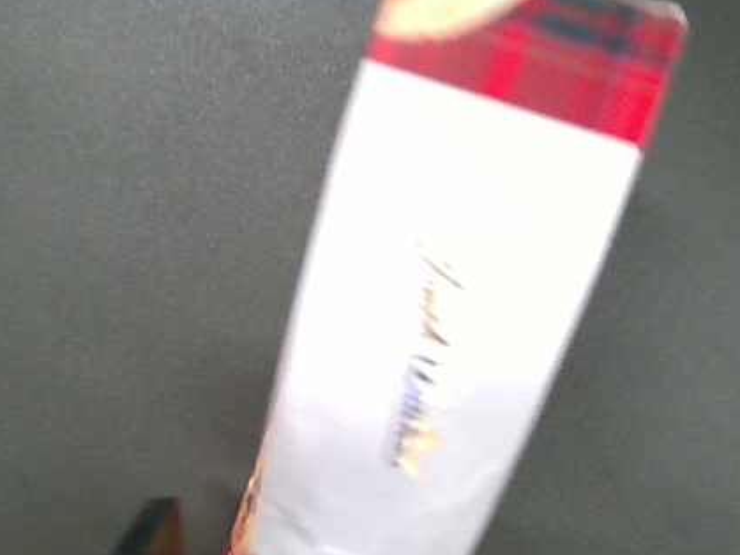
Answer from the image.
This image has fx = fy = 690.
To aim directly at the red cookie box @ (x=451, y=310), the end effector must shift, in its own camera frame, up.
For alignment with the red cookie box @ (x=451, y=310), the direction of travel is right.
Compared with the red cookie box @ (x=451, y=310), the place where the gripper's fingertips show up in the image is lower.
